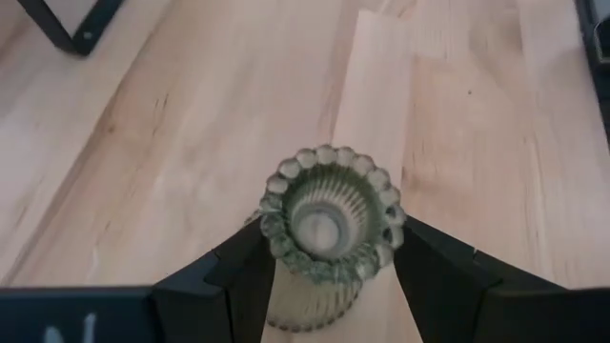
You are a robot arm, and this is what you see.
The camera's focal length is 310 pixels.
Is the spot at (354,318) or the spot at (251,291) the nearer one?
A. the spot at (354,318) B. the spot at (251,291)
Answer: B
Next: the spot at (315,50) or the spot at (418,274), which is closer to the camera?
A. the spot at (315,50) B. the spot at (418,274)
Answer: B
Range to the spot at (166,151)?
A. 38cm B. 18cm
Answer: B
distance from camera to the spot at (325,252)?
A. 10cm B. 7cm
Answer: A
Is the spot at (399,130) in excess of 10cm from the lens?
A. Yes B. No
Answer: A
